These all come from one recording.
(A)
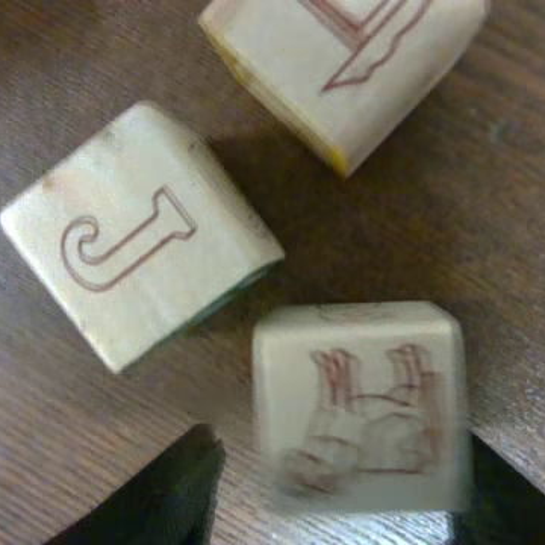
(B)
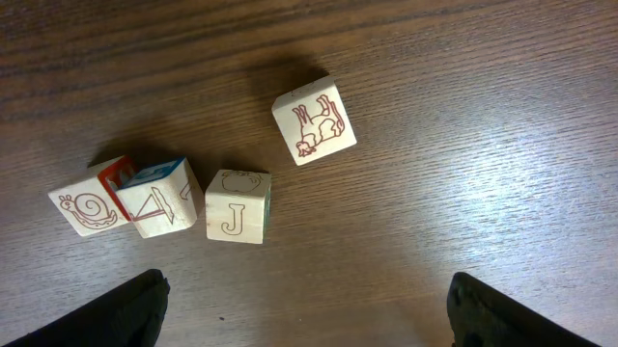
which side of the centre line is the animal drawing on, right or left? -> left
